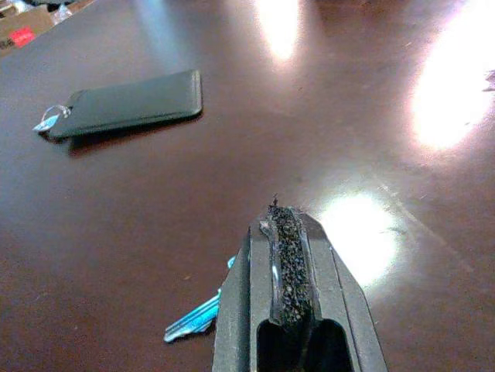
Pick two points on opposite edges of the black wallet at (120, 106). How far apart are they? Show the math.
Actual size ~ 11.0 cm
Edge pixels: (58, 118), (200, 92)
Apparent size = sqrt((200 - 58)**2 + (118 - 92)**2) = 144 px
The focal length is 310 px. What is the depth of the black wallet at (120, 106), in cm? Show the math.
Distance = focal length * actual size / apparent size = 310 * 11.0 / 144 = 23.7 cm
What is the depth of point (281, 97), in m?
0.214
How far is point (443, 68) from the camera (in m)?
0.199
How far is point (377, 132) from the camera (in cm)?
17.3
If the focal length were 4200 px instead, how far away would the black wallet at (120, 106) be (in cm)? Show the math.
Distance = focal length * actual size / apparent size = 4200 * 11.0 / 144 = 320.8 cm
